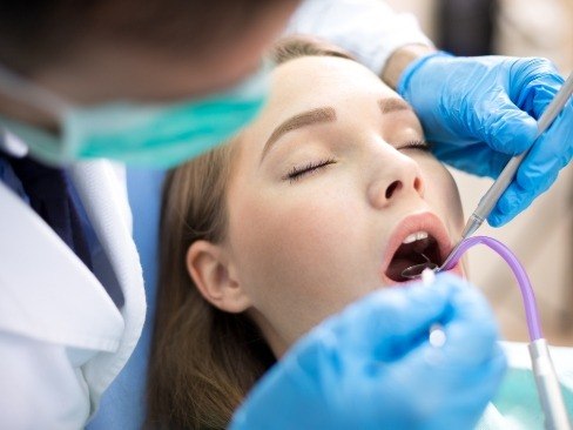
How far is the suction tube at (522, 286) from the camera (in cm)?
36.4
